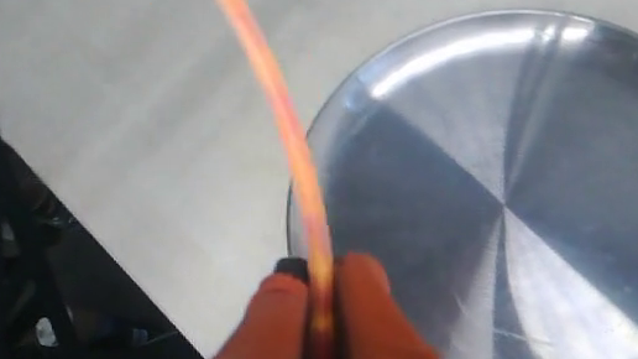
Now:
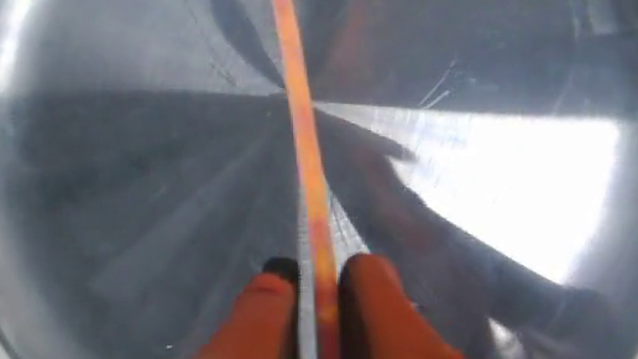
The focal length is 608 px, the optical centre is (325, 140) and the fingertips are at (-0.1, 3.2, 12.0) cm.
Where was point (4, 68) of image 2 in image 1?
[373, 92]
